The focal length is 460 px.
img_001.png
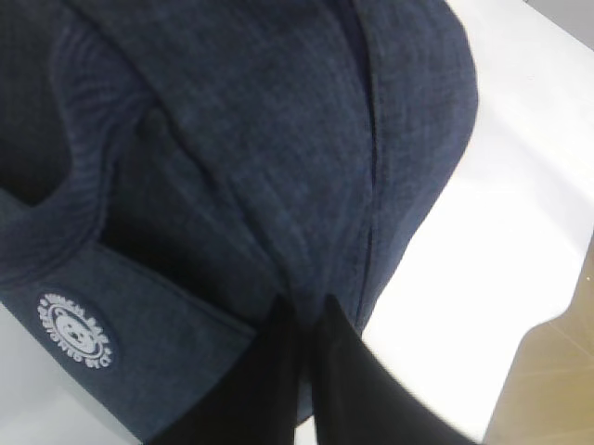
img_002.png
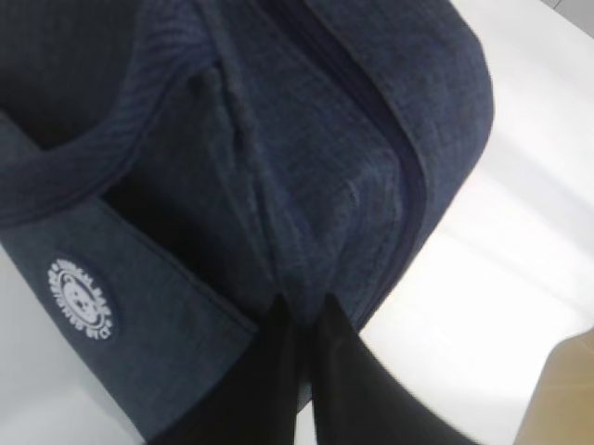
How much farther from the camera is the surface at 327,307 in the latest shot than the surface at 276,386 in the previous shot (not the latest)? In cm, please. 3 cm.
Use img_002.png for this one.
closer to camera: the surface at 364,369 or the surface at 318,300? The surface at 364,369.
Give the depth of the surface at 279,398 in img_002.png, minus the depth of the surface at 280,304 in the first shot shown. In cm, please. -3 cm.
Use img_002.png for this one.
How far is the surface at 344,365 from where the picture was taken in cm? 8 cm.
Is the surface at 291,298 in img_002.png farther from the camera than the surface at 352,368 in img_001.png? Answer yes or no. Yes.
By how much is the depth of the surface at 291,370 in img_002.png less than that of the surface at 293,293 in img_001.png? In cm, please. 2 cm.
